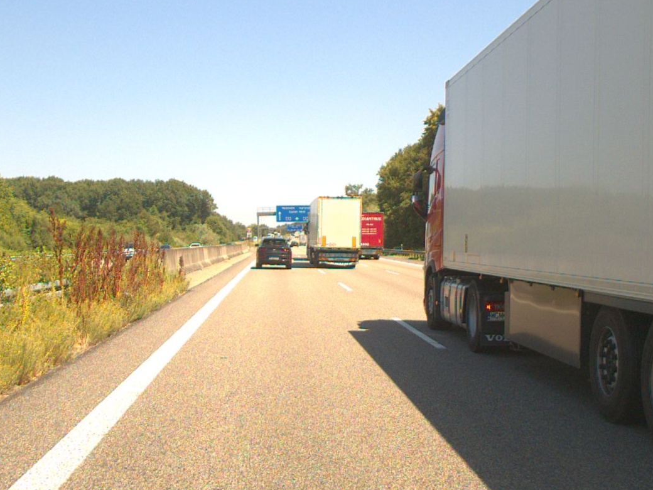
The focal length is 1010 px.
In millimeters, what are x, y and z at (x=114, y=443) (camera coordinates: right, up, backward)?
(-1584, -1412, -7551)

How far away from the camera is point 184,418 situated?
858cm

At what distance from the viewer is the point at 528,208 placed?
37.7 feet

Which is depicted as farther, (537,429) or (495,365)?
(495,365)

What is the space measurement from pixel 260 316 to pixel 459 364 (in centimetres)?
811

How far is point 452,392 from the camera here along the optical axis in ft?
33.8

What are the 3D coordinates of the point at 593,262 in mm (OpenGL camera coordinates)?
(2391, -150, -9154)

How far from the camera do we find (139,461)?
273 inches

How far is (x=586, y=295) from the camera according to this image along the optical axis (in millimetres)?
9527

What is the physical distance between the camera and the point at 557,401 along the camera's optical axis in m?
9.91

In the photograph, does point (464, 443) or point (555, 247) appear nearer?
point (464, 443)

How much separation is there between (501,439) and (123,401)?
358 cm

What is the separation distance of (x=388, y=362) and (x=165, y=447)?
5.76 m

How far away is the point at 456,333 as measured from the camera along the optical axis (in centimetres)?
1700

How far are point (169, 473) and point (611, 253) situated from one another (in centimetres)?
424

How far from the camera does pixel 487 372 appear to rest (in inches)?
467

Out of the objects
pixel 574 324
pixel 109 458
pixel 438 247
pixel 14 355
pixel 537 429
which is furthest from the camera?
pixel 438 247

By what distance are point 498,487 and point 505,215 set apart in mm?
6588

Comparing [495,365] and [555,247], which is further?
[495,365]

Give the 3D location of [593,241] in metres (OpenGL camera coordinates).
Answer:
(2.39, 0.03, -9.17)

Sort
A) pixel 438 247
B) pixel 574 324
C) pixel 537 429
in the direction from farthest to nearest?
pixel 438 247 > pixel 574 324 > pixel 537 429

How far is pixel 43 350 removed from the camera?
38.9 feet

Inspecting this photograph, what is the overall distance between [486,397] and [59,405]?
13.4 ft
